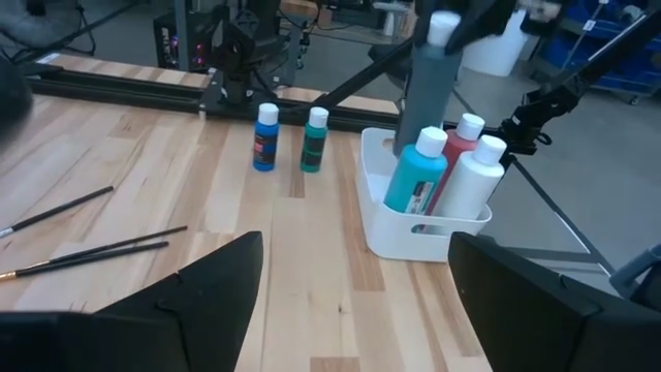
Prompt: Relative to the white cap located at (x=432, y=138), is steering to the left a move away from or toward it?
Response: away from

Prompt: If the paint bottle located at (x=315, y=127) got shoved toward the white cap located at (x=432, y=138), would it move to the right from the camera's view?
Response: yes

